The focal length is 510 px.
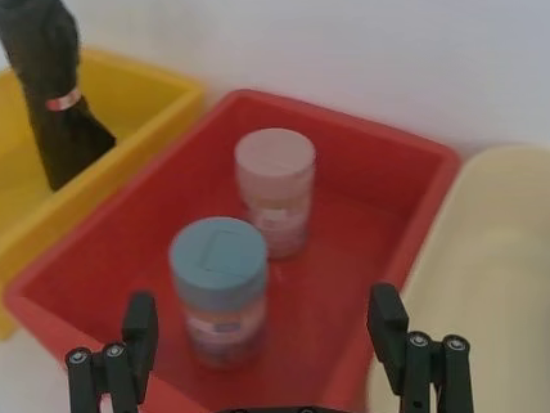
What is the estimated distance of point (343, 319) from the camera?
32.6 cm

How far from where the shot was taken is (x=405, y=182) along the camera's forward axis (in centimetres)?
36.7

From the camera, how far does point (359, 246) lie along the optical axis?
1.214 feet

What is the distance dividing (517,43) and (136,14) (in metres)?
0.288

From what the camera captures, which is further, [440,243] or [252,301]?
[440,243]

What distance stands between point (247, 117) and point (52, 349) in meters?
0.229

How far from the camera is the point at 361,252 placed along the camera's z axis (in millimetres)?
365

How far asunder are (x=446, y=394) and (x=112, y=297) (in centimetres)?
24.2

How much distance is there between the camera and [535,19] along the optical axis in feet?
0.962

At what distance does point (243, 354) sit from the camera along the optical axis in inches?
11.27

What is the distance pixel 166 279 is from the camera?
0.344 metres

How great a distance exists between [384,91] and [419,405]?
0.267 meters

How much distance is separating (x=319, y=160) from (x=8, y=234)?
0.739 ft

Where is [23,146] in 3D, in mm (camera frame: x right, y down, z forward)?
(-233, -56, 451)

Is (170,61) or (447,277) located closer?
(447,277)

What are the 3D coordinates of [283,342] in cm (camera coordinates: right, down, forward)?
(0.5, 8.4, 31.4)

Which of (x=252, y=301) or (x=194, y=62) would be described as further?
(x=194, y=62)

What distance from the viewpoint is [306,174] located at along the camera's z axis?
0.313 m

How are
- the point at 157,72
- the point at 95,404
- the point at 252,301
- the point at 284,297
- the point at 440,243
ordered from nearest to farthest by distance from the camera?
the point at 95,404
the point at 252,301
the point at 440,243
the point at 284,297
the point at 157,72

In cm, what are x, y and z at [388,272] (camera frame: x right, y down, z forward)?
(5.8, 3.4, 26.5)

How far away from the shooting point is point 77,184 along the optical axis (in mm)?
313

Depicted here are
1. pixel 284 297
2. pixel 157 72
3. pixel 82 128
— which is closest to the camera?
pixel 284 297

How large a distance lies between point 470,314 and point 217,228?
178 mm
